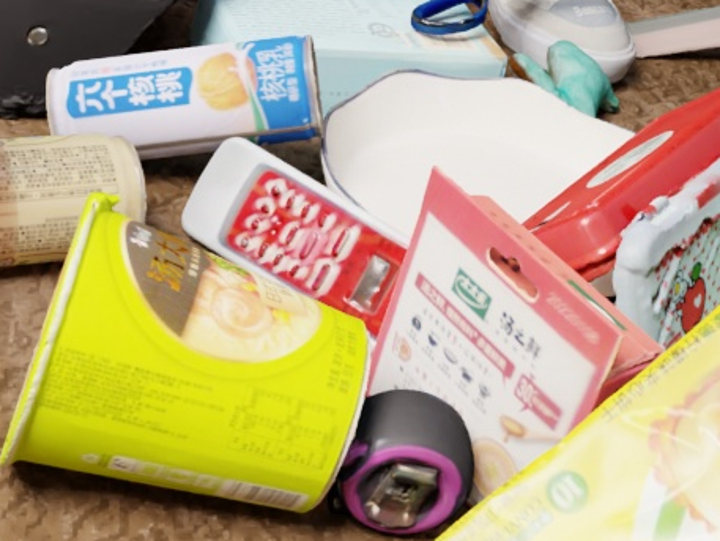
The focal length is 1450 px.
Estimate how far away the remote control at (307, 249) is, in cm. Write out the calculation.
Edge pixels: (199, 175), (397, 280)
Actual size across the view ≈ 10.7 cm
Size in the image = √((397 − 199)² + (280 − 175)²) = 224 px
Depth = focal length × actual size / size in the image = 1450 × 10.7 / 224 = 69.3 cm
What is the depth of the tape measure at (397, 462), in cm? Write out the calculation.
Edge pixels: (406, 389), (406, 535)
Actual size across the view ≈ 5.8 cm
Size in the image = 535 − 389 = 146 px
Depth = focal length × actual size / size in the image = 1450 × 5.8 / 146 = 57.6 cm
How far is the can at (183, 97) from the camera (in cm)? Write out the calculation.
Edge pixels: (47, 118), (317, 85)
Actual size across the view ≈ 13.8 cm
Size in the image = √((317 − 47)² + (118 − 85)²) = 272 px
Depth = focal length × actual size / size in the image = 1450 × 13.8 / 272 = 73.6 cm
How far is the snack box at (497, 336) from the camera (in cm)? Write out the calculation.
Edge pixels: (430, 172), (633, 376)
Actual size across the view ≈ 11.9 cm
Size in the image = √((633 − 430)² + (376 − 172)²) = 288 px
Depth = focal length × actual size / size in the image = 1450 × 11.9 / 288 = 59.9 cm
